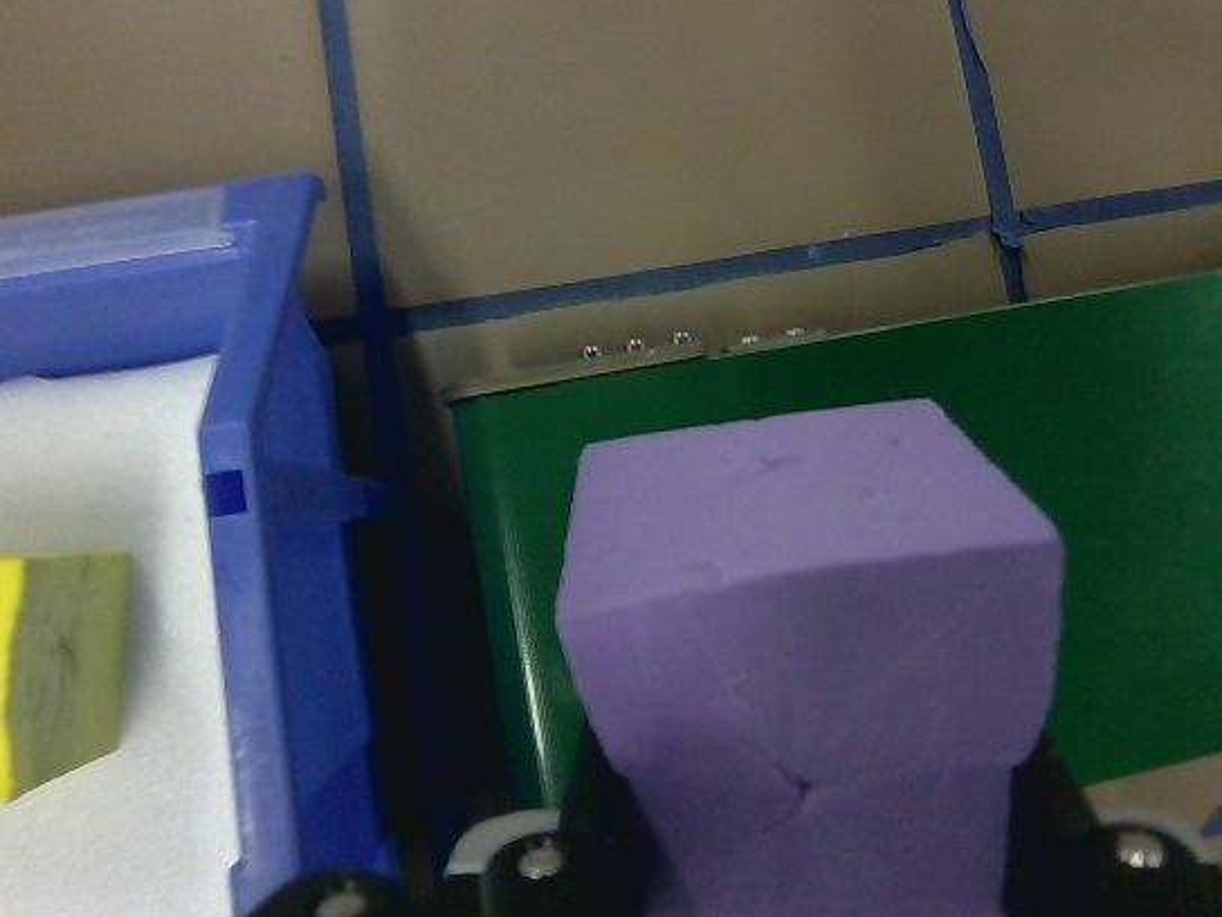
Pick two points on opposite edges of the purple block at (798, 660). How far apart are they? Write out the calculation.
True size ≈ 5.9 cm
Opposite edges: (567, 660), (1056, 660)
Apparent size = 1056 - 567 = 489 px
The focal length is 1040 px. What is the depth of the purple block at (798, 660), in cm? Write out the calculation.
Depth = focal length * true size / apparent size = 1040 * 5.9 / 489 = 12.5 cm
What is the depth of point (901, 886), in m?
0.132
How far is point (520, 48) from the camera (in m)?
0.400
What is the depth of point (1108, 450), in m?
0.326
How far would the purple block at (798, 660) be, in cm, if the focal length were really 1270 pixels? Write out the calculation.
Depth = focal length * true size / apparent size = 1270 * 5.9 / 489 = 15.3 cm
